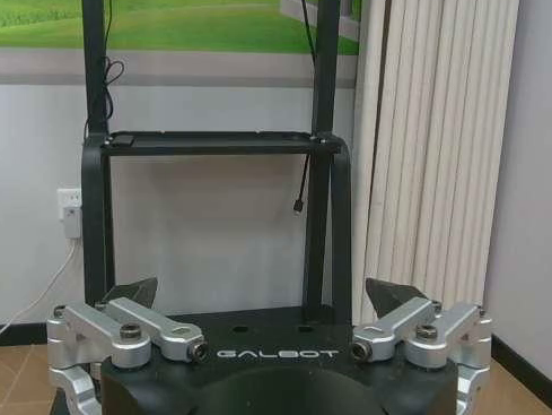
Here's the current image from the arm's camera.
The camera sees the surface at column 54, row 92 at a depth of 1.012 m.
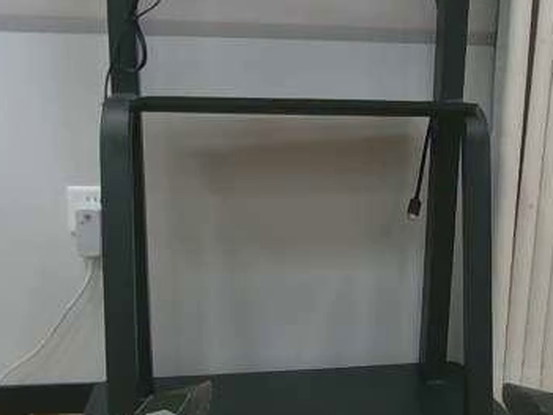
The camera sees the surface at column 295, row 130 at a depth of 1.132 m.
